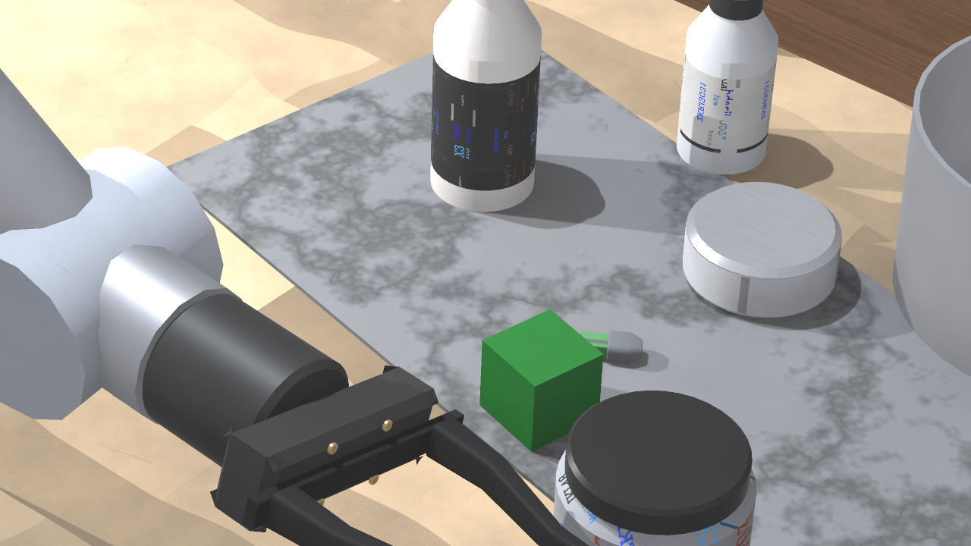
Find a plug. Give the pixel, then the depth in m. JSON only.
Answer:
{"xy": [617, 346], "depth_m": 1.446}

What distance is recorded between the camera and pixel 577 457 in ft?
3.89

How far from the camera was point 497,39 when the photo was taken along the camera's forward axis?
4.879ft

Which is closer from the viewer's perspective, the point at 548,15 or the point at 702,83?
the point at 702,83

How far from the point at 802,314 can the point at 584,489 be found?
34.7 cm

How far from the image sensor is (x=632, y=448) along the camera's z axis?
3.910 feet

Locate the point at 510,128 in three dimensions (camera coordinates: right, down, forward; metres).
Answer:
(0.014, -0.080, 1.520)

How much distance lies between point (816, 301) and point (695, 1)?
2.02m

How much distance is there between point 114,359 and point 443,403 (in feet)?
1.00

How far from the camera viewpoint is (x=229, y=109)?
1.63m

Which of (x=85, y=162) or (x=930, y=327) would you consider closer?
(x=85, y=162)

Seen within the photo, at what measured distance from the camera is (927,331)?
1467 mm

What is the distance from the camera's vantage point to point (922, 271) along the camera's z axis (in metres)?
1.46

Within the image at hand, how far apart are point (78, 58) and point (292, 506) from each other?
0.66 metres

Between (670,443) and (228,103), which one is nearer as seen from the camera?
(670,443)

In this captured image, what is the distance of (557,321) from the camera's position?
1409mm

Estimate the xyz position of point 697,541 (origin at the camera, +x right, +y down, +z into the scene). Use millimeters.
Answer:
(91, 115, 1173)

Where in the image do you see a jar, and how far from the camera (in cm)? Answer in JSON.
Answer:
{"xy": [656, 474], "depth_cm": 117.9}

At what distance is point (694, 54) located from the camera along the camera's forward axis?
5.086 ft
